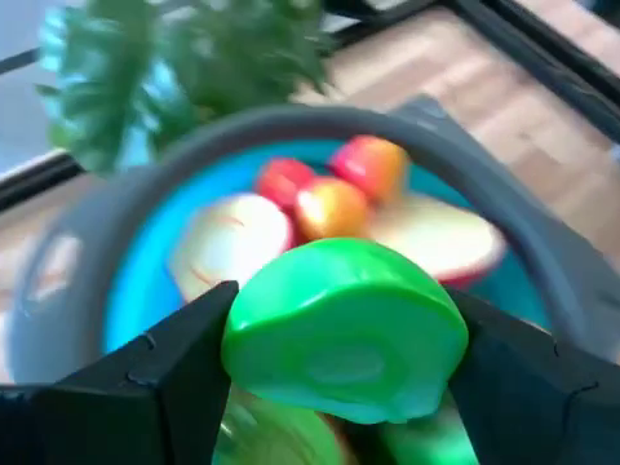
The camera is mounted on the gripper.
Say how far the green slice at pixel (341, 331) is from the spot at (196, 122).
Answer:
~17.1 centimeters
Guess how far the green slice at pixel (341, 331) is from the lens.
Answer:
~7.9 centimeters
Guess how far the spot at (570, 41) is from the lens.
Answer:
~56.8 centimeters
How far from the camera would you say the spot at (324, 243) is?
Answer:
~9.0 centimeters
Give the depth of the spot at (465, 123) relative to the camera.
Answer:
~52.0 centimeters
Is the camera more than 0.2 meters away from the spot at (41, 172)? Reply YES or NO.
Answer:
YES
